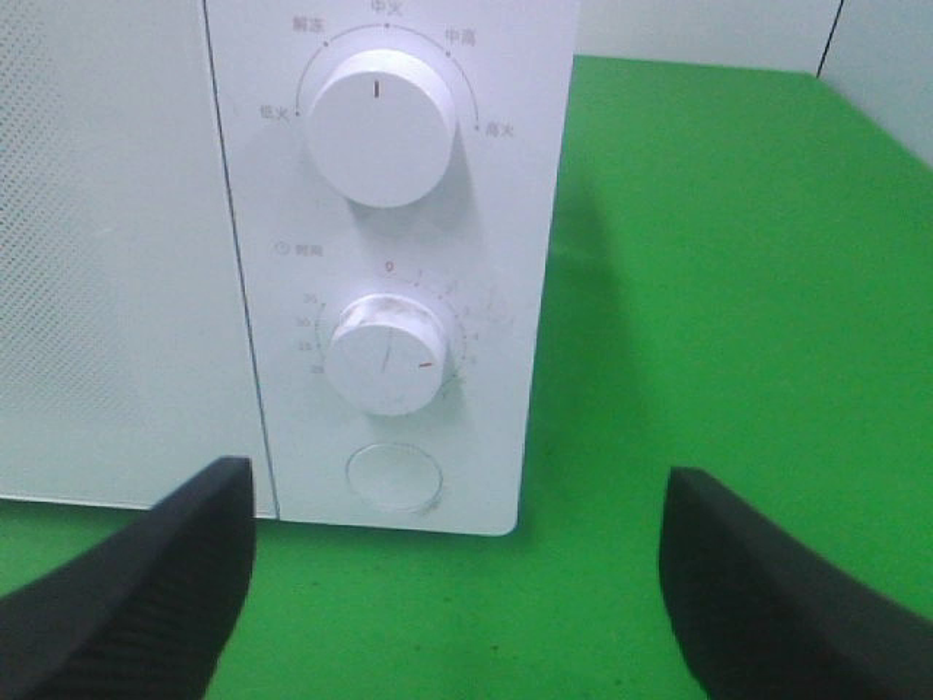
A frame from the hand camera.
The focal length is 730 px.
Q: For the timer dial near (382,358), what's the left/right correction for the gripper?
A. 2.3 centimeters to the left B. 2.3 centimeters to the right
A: A.
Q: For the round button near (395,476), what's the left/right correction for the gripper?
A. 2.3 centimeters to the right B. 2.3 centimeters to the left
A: B.
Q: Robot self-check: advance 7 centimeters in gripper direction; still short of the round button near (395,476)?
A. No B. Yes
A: B.
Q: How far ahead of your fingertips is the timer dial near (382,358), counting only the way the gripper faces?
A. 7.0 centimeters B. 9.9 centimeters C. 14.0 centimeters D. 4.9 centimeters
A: B.
